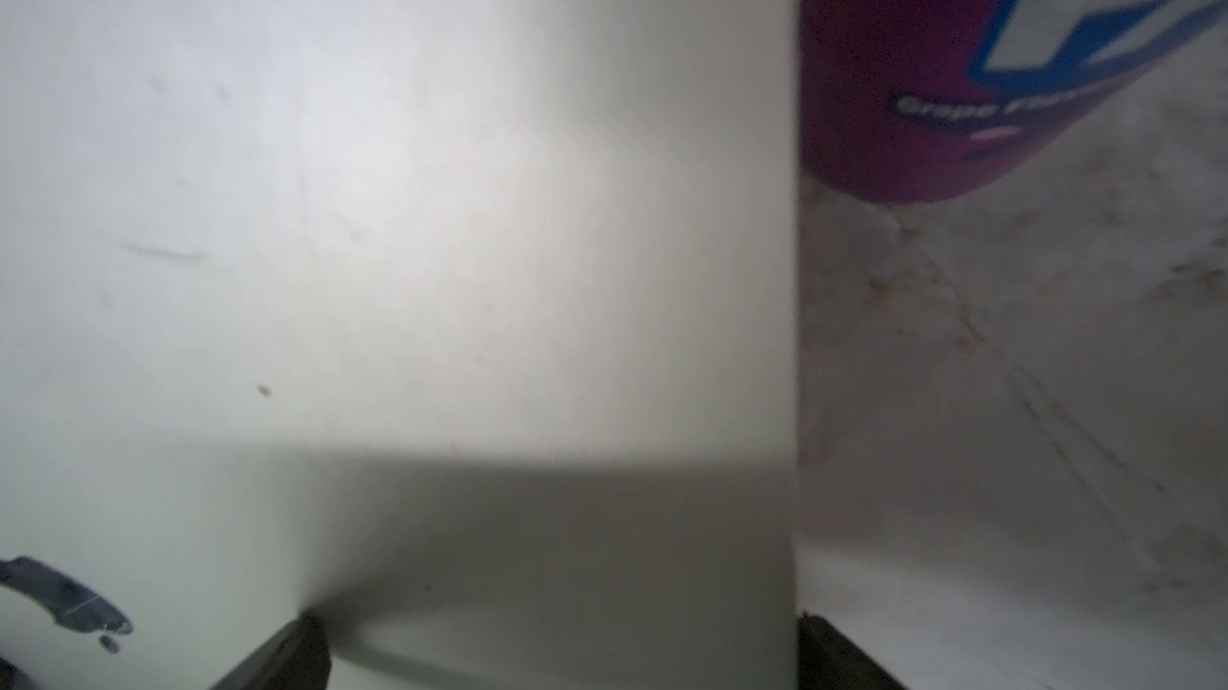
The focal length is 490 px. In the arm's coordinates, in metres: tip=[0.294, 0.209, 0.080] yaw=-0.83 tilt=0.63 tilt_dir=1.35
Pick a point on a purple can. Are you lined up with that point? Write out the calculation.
Purple can: pixel (966, 41)
Spot straight below the gripper: (642, 541)
Gap right in the image ≈ 0.063 m
Gap up in the image ≈ 0.089 m
Image right, in the arm's axes = (cos(yaw), sin(yaw)) = (cos(-0.83), sin(-0.83)) = (0.675, -0.738)
Image up, in the arm's axes = (-sin(yaw), cos(yaw)) = (0.738, 0.675)
Move = gap right × image right + gap up × image up = 0.063 × (0.675, -0.738) + 0.089 × (0.738, 0.675) = (0.108, 0.014) m
New position = tip + move = (0.294, 0.209) + (0.108, 0.014) = (0.402, 0.223) m
Length of the move = √(0.108² + 0.014²) = 0.109 m
Lined up (within 0.02 m)? 0.109 ≥ 0.02, so no
